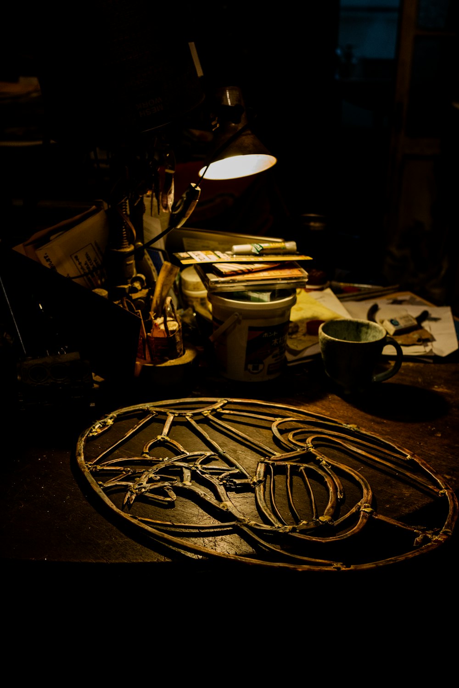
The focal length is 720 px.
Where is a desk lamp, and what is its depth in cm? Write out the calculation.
Pixel: (224, 153)
Endpoints: (143, 247), (245, 107)
Span in pixels = √((245 − 143)² + (247 − 107)²) = 173 px
Physical span ≈ 28.8 cm
Depth = focal length × physical span / span in pixels = 720 × 28.8 / 173 = 119.9 cm
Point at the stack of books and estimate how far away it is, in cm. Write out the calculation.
Pixel: (246, 269)
Endpoints: (181, 264), (307, 274)
Span in pixels = √((307 − 181)² + (274 − 264)²) = 126 px
Physical span ≈ 22.5 cm
Depth = focal length × physical span / span in pixels = 720 × 22.5 / 126 = 128.6 cm
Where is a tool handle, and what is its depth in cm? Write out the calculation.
Pixel: (163, 287)
Endpoints: (153, 316), (170, 263)
Span in pixels = √((170 − 153)² + (316 − 263)²) = 56 px
Physical span ≈ 9.7 cm
Depth = focal length × physical span / span in pixels = 720 × 9.7 / 56 = 124.7 cm
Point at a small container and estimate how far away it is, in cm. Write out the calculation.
Pixel: (250, 334)
Endpoints: (243, 380), (259, 294)
Span in pixels = √((259 − 243)² + (380 − 294)²) = 87 px
Physical span ≈ 15.1 cm
Depth = focal length × physical span / span in pixels = 720 × 15.1 / 87 = 125.0 cm
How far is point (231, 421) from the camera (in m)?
1.178
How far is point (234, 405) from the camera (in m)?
1.211
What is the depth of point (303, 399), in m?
1.245
